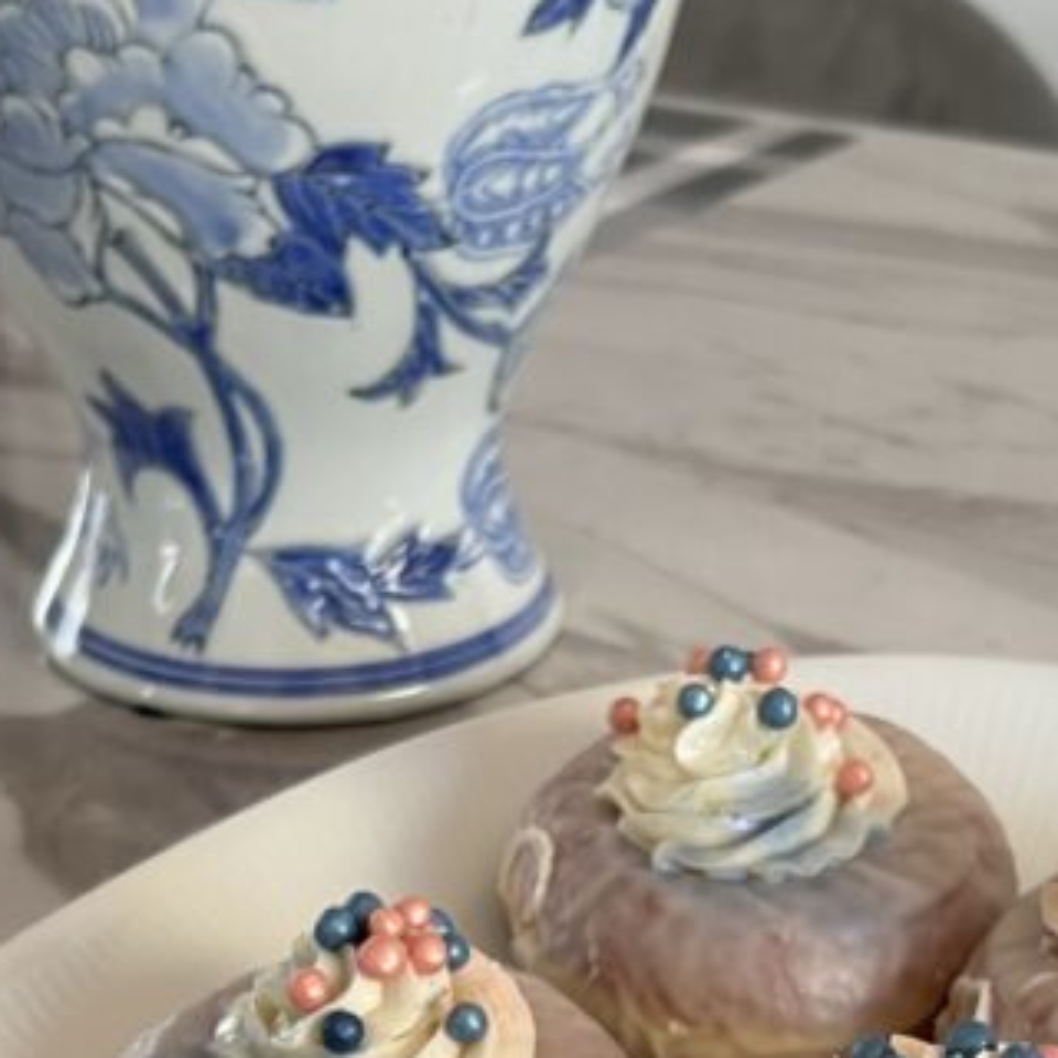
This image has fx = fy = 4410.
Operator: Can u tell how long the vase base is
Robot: 8.5 cm
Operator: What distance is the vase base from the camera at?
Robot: 76.3 cm
